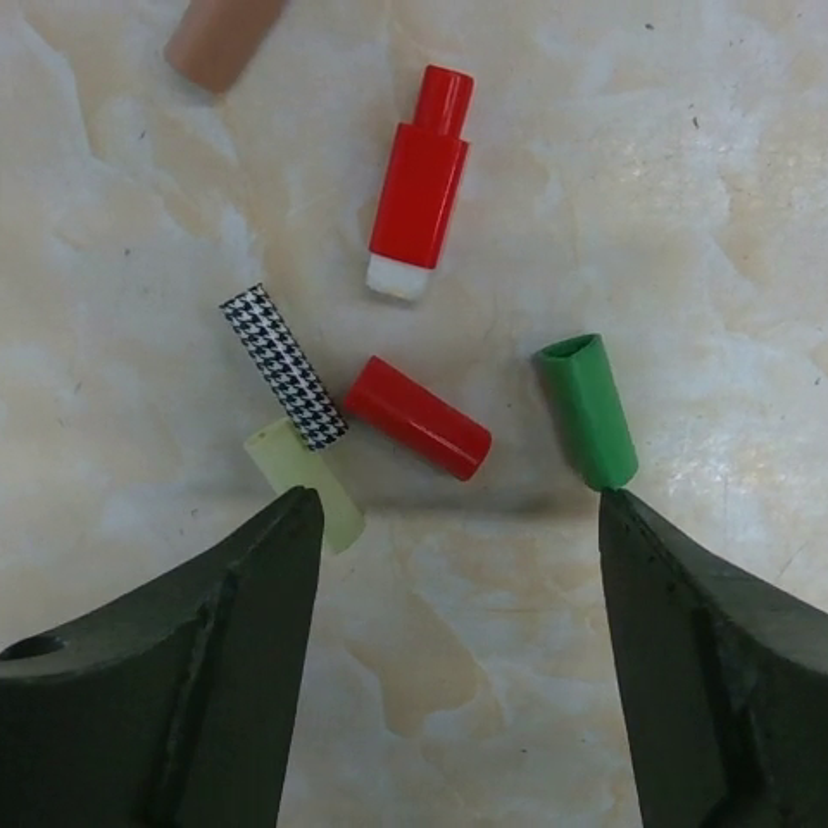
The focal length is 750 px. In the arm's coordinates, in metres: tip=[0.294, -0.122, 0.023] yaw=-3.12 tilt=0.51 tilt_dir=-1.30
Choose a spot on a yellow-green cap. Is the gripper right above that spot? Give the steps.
Yellow-green cap: at (292, 466)
Where the gripper would land: (468, 477)
Error right in the picture ≈ -0.036 m
Error up in the picture ≈ 0.005 m
Picture right, in the arm's axes = (cos(yaw), sin(yaw)) = (cos(-3.12), sin(-3.12)) = (-1.000, -0.022)
Picture up, in the arm's axes = (-sin(yaw), cos(yaw)) = (0.022, -1.000)
Move = error right · picture right + error up · picture up = -0.036 · (-1.000, -0.022) + 0.005 · (0.022, -1.000) = (0.036, -0.004) m
Goal = tip + move = (0.294, -0.122) + (0.036, -0.004) = (0.330, -0.126) m
Length of the move = √(0.036² + (-0.004)²) = 0.036 m
Lined up (within 0.02 m)? 0.036 ≥ 0.02, so no
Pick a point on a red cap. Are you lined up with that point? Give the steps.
Red cap: at (388, 401)
Where the gripper would land: (468, 477)
Error right in the picture ≈ -0.015 m
Error up in the picture ≈ 0.019 m
Picture right, in the arm's axes = (cos(yaw), sin(yaw)) = (cos(-3.12), sin(-3.12)) = (-1.000, -0.022)
Picture up, in the arm's axes = (-sin(yaw), cos(yaw)) = (0.022, -1.000)
Move = error right · picture right + error up · picture up = -0.015 · (-1.000, -0.022) + 0.019 · (0.022, -1.000) = (0.015, -0.019) m
Goal = tip + move = (0.294, -0.122) + (0.015, -0.019) = (0.309, -0.141) m
Length of the move = √(0.015² + (-0.019)²) = 0.024 m
Lined up (within 0.02 m)? 0.024 ≥ 0.02, so no
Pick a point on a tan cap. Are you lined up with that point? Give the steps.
Tan cap: at (219, 33)
Where the gripper would land: (468, 477)
Error right in the picture ≈ -0.042 m
Error up in the picture ≈ 0.087 m
Picture right, in the arm's axes = (cos(yaw), sin(yaw)) = (cos(-3.12), sin(-3.12)) = (-1.000, -0.022)
Picture up, in the arm's axes = (-sin(yaw), cos(yaw)) = (0.022, -1.000)
Move = error right · picture right + error up · picture up = -0.042 · (-1.000, -0.022) + 0.087 · (0.022, -1.000) = (0.044, -0.086) m
Goal = tip + move = (0.294, -0.122) + (0.044, -0.086) = (0.338, -0.208) m
Length of the move = √(0.044² + (-0.086)²) = 0.097 m
Lined up (within 0.02 m)? 0.097 ≥ 0.02, so no
